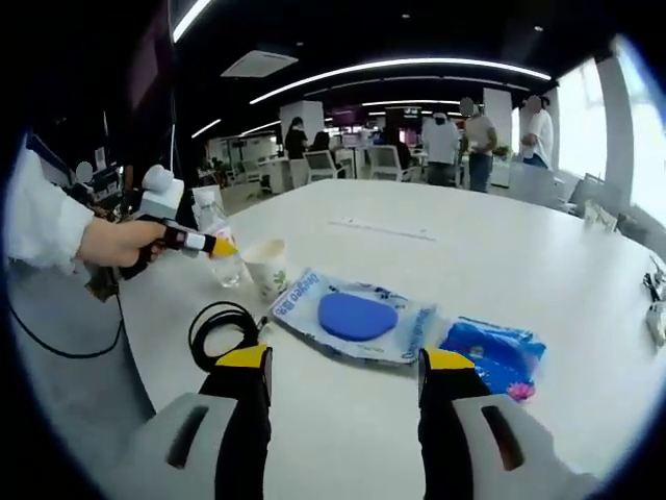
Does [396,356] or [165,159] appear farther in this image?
[165,159]

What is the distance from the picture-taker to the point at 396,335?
0.24 metres

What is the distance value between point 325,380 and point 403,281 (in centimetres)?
20.5

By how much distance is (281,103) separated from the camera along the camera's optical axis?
16.137 ft

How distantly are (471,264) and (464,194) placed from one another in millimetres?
582

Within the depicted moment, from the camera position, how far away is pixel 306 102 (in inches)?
192.84

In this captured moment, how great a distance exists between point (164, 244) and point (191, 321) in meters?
0.14

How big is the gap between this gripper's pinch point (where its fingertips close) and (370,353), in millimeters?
108

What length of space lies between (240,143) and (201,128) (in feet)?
4.19

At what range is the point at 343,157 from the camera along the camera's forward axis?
350.8 cm

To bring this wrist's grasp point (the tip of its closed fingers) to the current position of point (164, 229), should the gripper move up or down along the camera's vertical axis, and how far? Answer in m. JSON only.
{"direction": "up", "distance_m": 0.088}

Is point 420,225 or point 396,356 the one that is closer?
point 396,356

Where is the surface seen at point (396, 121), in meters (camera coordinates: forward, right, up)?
(2.833, 0.824, 2.004)

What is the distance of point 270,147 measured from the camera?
5.30m

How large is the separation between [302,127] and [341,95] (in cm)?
292.0

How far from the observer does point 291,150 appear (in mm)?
3293

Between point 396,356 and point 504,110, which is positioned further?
point 504,110

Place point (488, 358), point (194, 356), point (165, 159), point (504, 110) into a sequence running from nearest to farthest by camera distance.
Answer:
1. point (488, 358)
2. point (194, 356)
3. point (165, 159)
4. point (504, 110)

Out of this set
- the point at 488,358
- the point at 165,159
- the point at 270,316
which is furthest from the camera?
the point at 165,159

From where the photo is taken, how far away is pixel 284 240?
532 mm

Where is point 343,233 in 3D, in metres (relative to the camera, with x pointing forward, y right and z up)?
(0.531, 0.003, 0.047)

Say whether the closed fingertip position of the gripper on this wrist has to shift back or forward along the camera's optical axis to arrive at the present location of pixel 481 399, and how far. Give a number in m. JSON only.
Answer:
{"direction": "back", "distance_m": 0.076}

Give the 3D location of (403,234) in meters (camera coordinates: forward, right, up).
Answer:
(0.503, 0.142, 0.043)

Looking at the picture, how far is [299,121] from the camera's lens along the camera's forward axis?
3.10 meters

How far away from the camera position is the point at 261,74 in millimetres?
2624

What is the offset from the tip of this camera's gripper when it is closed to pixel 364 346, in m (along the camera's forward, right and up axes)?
(0.108, 0.014, -0.051)

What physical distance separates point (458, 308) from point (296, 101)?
6.41 metres
